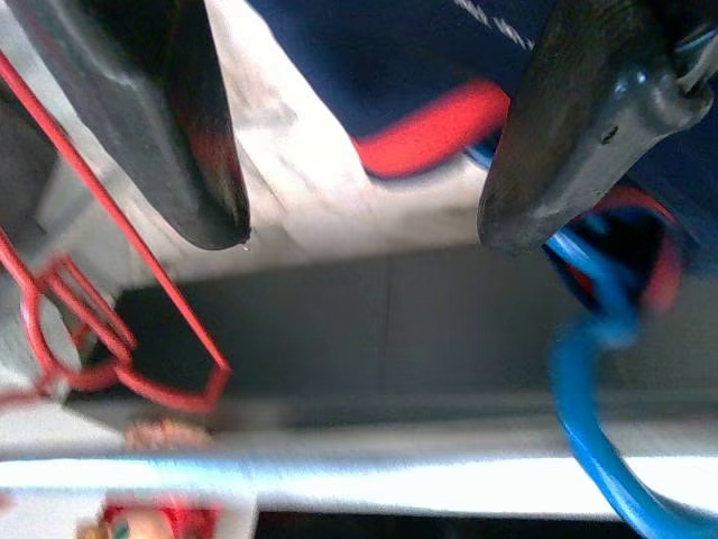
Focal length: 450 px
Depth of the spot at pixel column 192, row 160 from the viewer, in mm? approximately 65 millimetres
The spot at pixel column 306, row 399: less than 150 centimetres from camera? yes
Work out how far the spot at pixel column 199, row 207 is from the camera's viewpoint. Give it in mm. approximately 75 millimetres
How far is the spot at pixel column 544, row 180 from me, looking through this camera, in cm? approximately 7.3 centimetres
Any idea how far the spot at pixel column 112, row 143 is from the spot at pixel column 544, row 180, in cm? approximately 6.6 centimetres
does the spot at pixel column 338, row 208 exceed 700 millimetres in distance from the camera yes
